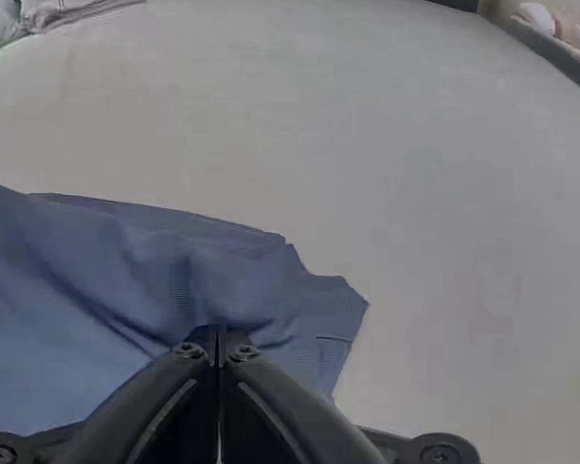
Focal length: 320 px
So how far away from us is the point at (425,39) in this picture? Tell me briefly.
Depth: 49.8 centimetres.
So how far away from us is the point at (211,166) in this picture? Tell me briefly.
Depth: 20.2 centimetres.
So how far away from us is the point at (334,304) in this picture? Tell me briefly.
Depth: 15.1 centimetres.
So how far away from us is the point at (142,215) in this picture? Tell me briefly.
Depth: 16.7 centimetres.
